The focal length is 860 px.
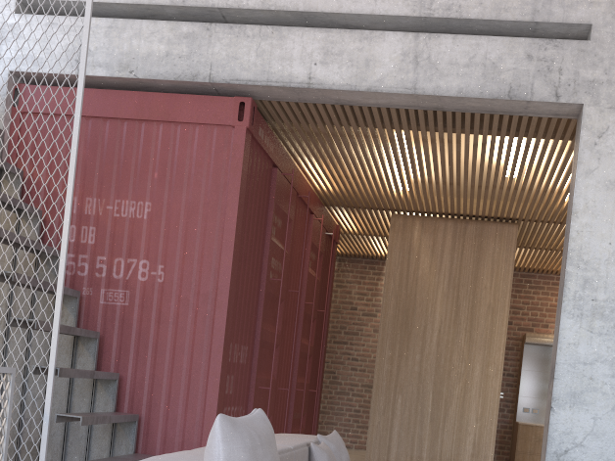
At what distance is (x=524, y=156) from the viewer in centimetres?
761

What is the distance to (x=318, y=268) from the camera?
403 inches

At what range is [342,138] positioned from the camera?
7748mm

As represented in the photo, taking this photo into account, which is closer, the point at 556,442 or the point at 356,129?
the point at 556,442

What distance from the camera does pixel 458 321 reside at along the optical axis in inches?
390

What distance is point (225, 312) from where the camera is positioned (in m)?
6.48

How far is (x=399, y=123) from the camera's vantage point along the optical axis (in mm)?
7218

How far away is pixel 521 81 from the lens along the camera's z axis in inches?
249

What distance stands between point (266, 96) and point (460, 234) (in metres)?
3.97

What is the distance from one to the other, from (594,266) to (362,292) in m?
8.32

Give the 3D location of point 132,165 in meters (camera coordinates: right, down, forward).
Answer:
(-1.34, -0.48, 6.85)

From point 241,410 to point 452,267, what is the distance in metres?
3.82

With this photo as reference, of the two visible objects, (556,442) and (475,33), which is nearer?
(556,442)

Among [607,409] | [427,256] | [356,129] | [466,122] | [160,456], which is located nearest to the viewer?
[160,456]

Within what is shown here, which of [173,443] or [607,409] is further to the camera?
[173,443]

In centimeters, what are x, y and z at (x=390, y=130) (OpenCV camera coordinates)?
(69, -81, 736)

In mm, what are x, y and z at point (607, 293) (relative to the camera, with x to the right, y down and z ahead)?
(2087, 425, 5926)

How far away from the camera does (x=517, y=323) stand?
1365 centimetres

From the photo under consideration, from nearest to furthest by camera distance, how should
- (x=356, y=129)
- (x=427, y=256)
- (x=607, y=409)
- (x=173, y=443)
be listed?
1. (x=607, y=409)
2. (x=173, y=443)
3. (x=356, y=129)
4. (x=427, y=256)

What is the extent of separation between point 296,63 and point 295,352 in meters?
3.66

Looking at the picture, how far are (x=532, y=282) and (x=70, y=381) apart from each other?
9.05 m

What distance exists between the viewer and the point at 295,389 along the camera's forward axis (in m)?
9.23

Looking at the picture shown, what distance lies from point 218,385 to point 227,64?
7.81 ft
